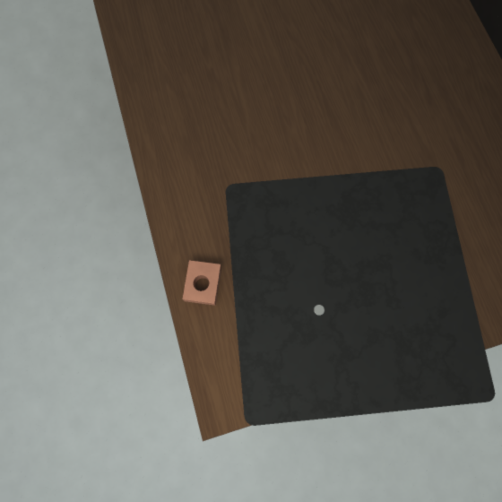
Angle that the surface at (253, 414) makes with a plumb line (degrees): 90
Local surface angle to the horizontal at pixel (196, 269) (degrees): 0
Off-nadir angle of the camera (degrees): 15
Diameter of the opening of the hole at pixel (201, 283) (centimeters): 2.9
